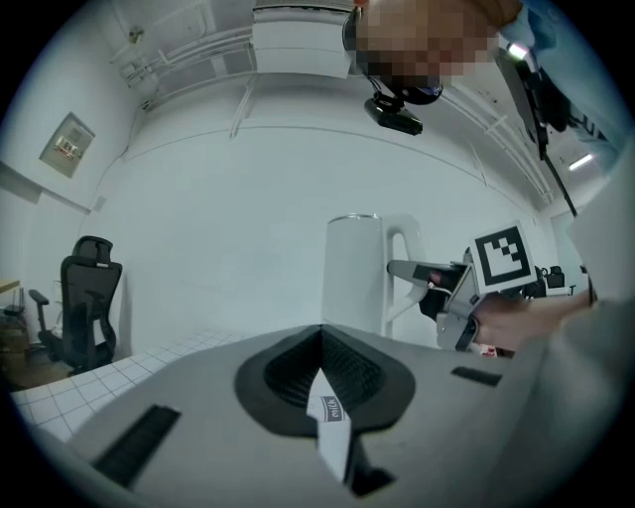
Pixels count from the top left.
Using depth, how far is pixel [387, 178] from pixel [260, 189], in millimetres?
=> Approximately 704 mm.
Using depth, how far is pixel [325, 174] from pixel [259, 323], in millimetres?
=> Approximately 829 mm.
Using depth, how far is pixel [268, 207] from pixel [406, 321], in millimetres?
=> Approximately 911 mm.
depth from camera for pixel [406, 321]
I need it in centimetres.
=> It's 67.2 cm away.
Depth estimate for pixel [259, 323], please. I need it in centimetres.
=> Close to 64.6 cm.
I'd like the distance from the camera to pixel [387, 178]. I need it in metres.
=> About 0.761 m from the camera.
